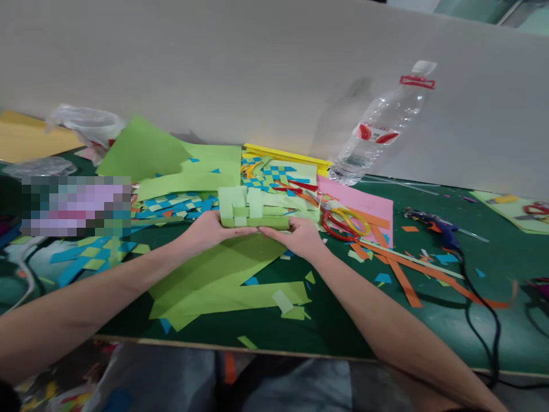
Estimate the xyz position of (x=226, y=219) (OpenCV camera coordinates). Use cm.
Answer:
(-7.3, 2.8, 27.3)

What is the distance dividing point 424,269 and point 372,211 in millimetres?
184

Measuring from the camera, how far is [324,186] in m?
0.502

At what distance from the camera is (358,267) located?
12.85 inches

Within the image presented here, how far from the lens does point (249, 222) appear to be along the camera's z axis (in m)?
0.280

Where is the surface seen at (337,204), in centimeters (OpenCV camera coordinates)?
(15.6, -0.6, 44.4)

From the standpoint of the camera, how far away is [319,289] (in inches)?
11.11

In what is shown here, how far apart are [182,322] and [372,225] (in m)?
0.413

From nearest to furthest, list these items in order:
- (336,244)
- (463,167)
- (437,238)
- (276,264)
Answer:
(276,264) < (336,244) < (437,238) < (463,167)

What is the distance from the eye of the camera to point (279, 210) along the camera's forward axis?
29.6 cm

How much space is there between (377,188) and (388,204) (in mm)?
87

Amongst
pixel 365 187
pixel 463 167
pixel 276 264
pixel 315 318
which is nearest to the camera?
pixel 315 318

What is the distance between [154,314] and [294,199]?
353mm

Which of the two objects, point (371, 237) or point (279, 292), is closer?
point (279, 292)

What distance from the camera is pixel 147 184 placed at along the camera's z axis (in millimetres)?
403

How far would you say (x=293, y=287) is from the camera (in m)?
0.276

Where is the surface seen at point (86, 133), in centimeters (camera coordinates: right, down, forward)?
(-36.9, -18.7, 35.3)

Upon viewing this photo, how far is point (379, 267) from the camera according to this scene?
0.331 m

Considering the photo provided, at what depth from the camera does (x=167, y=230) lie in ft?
1.067

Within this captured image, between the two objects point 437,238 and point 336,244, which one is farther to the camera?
point 437,238

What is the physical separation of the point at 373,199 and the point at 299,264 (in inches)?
13.05

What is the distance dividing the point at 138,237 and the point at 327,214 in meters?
0.371

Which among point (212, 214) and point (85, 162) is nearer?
point (212, 214)
